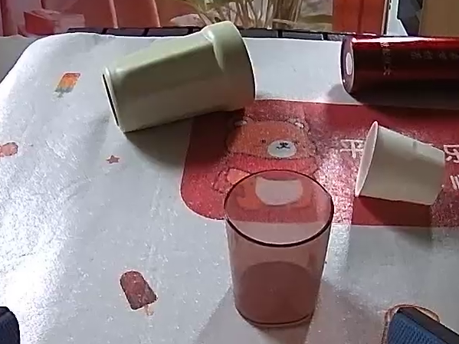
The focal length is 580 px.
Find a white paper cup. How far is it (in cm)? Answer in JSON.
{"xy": [401, 165], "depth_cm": 44.3}
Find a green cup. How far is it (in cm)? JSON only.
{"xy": [180, 87], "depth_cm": 53.5}
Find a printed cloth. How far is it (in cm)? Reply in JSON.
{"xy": [72, 239], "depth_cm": 46.3}
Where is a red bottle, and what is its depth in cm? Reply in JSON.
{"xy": [427, 66], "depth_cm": 56.9}
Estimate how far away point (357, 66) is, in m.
0.569
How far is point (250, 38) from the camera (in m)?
0.715
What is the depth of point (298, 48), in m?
0.687
